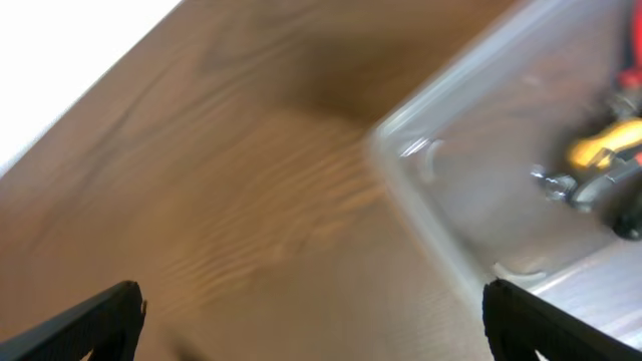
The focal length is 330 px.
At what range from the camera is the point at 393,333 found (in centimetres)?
31.5

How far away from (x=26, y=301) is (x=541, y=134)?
0.725 meters

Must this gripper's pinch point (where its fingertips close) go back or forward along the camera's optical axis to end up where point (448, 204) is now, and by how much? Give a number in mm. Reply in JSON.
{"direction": "forward", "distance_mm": 210}

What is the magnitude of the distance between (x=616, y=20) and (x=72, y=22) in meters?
0.553

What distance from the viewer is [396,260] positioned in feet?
1.045

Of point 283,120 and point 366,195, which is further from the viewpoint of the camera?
point 283,120

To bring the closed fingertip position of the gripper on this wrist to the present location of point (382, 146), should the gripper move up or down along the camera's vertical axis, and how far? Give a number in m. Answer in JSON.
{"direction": "up", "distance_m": 0.068}

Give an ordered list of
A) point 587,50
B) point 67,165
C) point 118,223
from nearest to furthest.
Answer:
point 587,50 → point 118,223 → point 67,165

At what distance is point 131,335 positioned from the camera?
81mm

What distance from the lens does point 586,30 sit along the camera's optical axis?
0.276 meters

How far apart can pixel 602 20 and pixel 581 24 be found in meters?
0.014

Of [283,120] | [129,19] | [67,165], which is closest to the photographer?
[283,120]

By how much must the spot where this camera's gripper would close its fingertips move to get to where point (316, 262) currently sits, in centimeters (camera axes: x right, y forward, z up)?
(-0.6, 25.1, -5.2)

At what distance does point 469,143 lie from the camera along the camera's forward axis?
302mm

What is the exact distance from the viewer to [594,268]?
26.4 cm

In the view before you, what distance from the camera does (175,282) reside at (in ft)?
1.337

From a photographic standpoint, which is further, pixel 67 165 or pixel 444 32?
pixel 67 165

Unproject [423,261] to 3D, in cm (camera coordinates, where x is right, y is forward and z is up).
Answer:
(9.5, 31.0, -7.6)

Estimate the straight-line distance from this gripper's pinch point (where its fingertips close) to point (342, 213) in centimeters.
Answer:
24.5

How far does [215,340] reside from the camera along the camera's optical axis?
1.256 feet

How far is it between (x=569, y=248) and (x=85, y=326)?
32.8 cm

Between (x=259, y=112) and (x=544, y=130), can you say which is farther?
(x=259, y=112)

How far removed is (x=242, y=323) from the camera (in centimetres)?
37.2

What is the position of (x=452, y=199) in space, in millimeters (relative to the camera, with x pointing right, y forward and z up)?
(121, 304, -17)

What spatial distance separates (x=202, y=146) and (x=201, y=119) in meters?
0.035

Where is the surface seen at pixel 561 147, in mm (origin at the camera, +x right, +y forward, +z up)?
(204, 277, 29)

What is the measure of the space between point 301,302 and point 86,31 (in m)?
0.416
